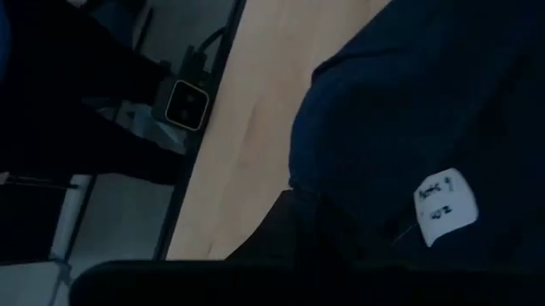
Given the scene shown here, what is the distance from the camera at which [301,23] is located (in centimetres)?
27.0

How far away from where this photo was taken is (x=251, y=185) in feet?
0.847

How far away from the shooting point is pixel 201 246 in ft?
0.892

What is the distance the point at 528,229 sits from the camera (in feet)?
0.489

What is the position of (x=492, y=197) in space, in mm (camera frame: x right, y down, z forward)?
(124, 25, 155)

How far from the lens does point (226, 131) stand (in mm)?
290

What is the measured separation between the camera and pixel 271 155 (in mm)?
254

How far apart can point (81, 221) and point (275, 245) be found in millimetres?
2367

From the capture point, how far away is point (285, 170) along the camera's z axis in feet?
0.799

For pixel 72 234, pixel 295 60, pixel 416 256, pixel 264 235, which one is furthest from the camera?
pixel 72 234

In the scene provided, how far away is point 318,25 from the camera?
0.259m

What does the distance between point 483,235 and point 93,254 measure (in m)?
2.155

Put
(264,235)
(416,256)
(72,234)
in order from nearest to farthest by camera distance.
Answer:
(264,235) < (416,256) < (72,234)

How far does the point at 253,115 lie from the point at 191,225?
129mm

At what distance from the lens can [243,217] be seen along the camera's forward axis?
0.255 m

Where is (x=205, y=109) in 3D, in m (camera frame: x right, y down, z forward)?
(-0.073, -0.047, 0.303)

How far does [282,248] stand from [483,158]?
157 mm

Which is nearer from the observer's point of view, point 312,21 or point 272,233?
point 272,233

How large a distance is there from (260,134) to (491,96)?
0.576ft

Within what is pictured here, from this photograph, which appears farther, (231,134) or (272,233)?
(231,134)

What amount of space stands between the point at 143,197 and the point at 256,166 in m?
1.582

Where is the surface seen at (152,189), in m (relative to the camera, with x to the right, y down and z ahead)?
(-0.693, 0.210, 1.616)

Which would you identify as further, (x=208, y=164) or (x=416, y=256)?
(x=208, y=164)
